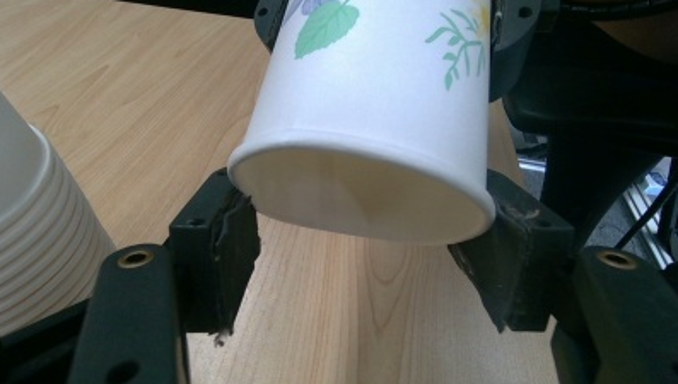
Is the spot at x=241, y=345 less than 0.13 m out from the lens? No.
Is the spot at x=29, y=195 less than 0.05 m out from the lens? No.
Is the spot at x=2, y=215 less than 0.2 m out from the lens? Yes.
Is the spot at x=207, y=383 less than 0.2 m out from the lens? Yes.
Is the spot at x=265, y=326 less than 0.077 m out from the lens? No.
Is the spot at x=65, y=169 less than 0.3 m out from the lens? Yes.
